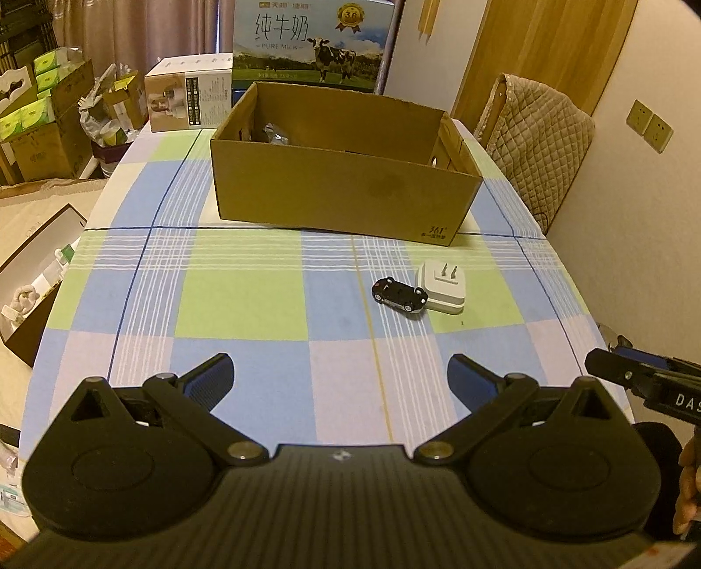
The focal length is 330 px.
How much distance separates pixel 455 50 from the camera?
725 millimetres

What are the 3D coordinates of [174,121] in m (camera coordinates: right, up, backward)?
(-0.341, 0.318, -0.549)

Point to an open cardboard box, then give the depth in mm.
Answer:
(345,192), 394 mm

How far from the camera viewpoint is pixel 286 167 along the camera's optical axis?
36.4cm

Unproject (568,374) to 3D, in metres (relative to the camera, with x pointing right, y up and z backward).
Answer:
(0.309, -0.131, -0.353)

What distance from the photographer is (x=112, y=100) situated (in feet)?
2.681

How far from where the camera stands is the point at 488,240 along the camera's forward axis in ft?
1.628

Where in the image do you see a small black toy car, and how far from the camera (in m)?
(400, 295), 0.376 m

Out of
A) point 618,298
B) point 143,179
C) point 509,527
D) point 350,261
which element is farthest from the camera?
point 618,298

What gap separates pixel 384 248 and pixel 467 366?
0.339m

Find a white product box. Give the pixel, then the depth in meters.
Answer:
[189, 99], 0.518 meters

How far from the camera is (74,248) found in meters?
0.619

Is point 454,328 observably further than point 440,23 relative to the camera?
No

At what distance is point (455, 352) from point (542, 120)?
31.10 inches

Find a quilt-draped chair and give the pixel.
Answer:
(536, 140)

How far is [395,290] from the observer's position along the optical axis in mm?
382

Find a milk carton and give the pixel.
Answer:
(311,42)

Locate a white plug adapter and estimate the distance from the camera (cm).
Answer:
(443, 286), 38.2 cm

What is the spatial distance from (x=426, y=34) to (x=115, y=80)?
116.7 cm

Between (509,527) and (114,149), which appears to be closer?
(509,527)

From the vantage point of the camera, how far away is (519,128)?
748 millimetres

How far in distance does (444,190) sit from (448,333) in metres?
0.176

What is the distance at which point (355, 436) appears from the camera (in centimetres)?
28.4
